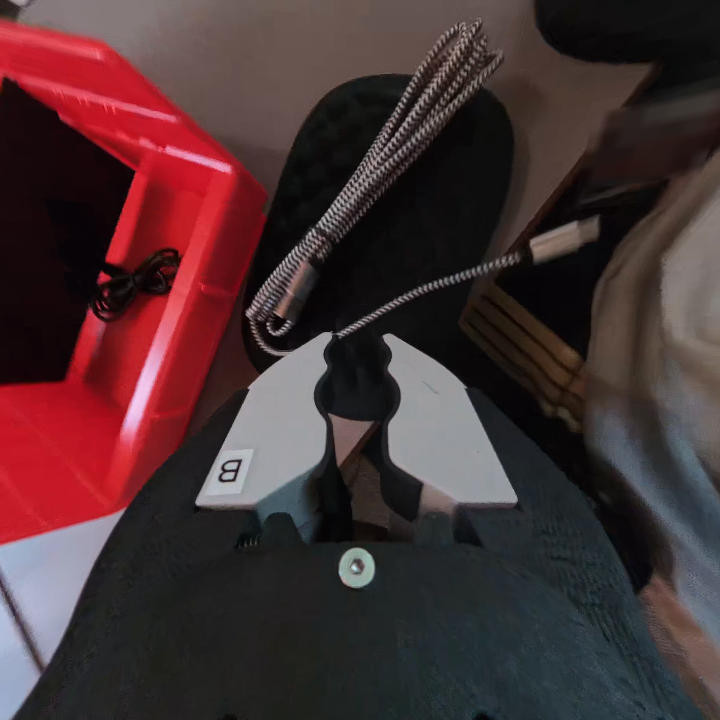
### How much more depth does the spot at x=686, y=349 have than the spot at x=167, y=713 in inches?
3.6 in

### Where along the depth axis is the spot at x=351, y=114, counting from the camera in inches?
6.4 in

### What depth does the camera see the spot at x=201, y=4 at in inches?
9.1 in

### Judging by depth only, is the spot at x=47, y=0 nearer to the viewer than the spot at x=150, y=718?
no

